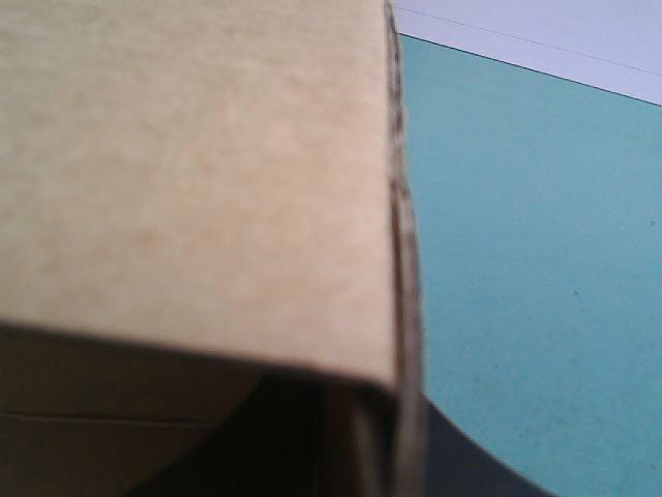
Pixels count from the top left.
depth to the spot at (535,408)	9 inches
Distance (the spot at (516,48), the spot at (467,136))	5 inches
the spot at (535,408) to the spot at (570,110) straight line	9 inches
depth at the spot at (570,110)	14 inches
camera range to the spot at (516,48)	16 inches
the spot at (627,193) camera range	13 inches
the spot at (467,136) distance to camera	13 inches
